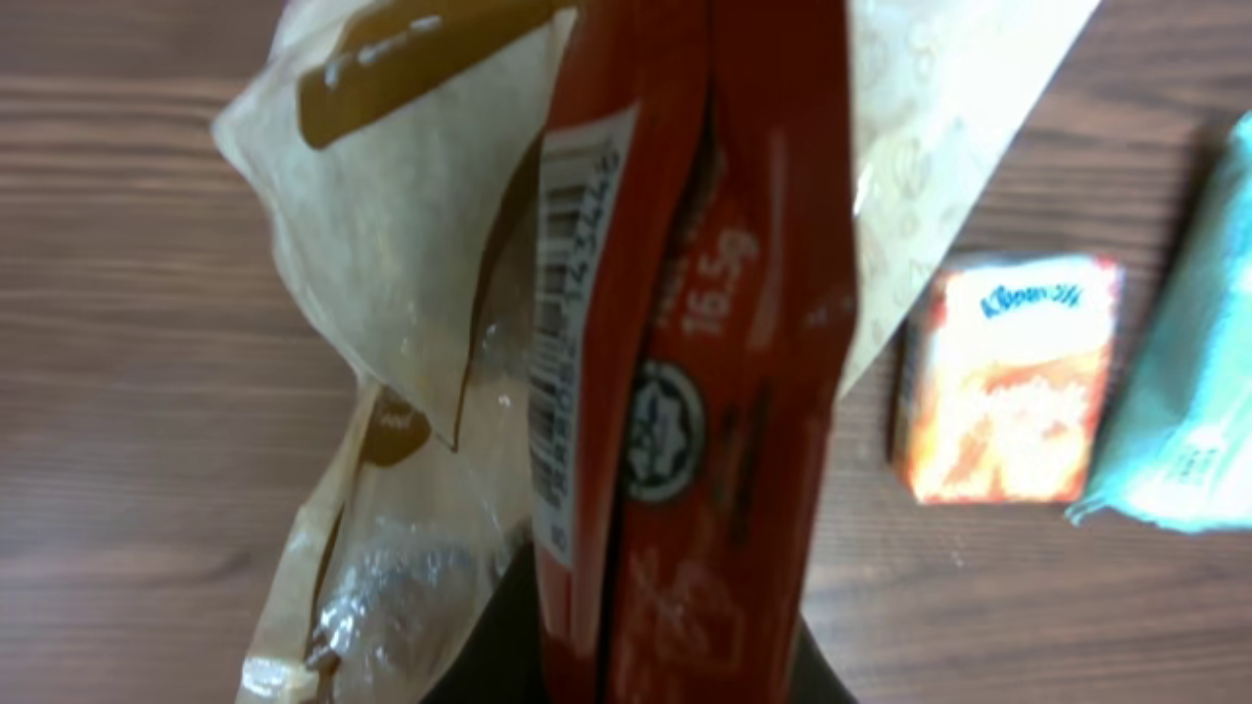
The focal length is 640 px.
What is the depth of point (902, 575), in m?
0.23
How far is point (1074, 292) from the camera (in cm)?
17.8
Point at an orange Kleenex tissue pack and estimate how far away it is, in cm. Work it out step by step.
Position in the image: (1014, 315)
Opposite edges: (991, 502), (1021, 258)
Size in pixels = √((1021 - 991)² + (502 - 258)²) = 246 px
Actual size ≈ 7.6 cm
Depth = focal length × actual size / size in pixels = 640 × 7.6 / 246 = 19.8 cm
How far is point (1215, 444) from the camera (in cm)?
19.5
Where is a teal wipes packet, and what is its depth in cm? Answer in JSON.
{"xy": [1170, 476], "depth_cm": 20.0}
